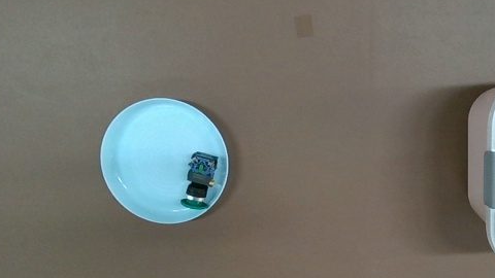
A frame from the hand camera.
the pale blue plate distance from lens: 58.2 cm.
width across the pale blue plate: 18.5 cm.
